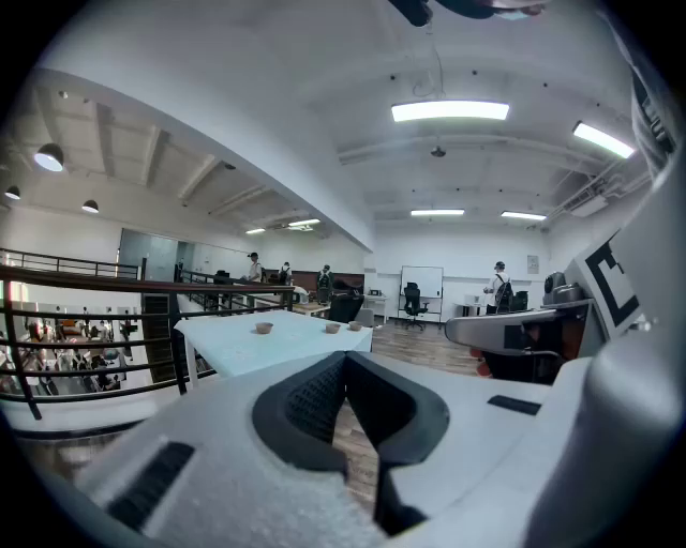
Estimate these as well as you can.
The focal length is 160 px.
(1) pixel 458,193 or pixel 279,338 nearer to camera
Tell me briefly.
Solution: Pretty sure it's pixel 279,338.
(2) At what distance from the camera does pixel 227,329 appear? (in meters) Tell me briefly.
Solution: The depth is 0.85 metres.
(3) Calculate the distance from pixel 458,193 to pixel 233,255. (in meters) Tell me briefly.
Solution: They're about 7.53 metres apart.
